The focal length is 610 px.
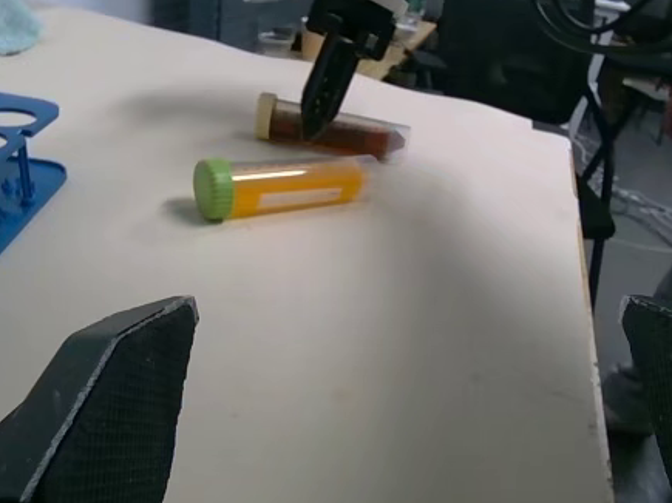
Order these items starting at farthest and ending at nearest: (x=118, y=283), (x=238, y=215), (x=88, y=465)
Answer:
(x=238, y=215), (x=118, y=283), (x=88, y=465)

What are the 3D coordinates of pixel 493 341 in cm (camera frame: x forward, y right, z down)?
(28.3, 7.4, 4.3)

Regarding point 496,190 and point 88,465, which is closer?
point 88,465

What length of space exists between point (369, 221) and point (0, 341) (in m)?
0.21

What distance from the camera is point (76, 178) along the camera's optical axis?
366 mm

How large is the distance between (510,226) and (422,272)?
101 millimetres

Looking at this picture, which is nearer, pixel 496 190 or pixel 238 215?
pixel 238 215

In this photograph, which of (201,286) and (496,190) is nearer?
(201,286)

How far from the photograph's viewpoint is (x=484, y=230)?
0.39 metres

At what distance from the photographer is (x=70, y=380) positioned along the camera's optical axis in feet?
0.22

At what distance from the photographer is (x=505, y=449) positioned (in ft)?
0.73

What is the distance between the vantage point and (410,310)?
0.968 ft

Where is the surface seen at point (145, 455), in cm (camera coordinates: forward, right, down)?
(7.9, -2.5, 2.7)

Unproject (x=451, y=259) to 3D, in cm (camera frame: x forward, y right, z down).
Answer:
(34.7, 6.6, 0.5)

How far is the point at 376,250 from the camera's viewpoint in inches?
13.51

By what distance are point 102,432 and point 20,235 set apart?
0.897 feet

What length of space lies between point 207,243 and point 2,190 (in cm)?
10.3

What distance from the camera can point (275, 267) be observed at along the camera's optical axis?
31.3 centimetres

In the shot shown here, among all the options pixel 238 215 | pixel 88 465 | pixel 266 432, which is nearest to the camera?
pixel 88 465

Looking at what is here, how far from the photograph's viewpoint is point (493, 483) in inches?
8.22

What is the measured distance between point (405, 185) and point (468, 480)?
0.825ft

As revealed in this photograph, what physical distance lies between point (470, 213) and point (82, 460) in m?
0.36

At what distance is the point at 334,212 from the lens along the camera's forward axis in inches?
14.86
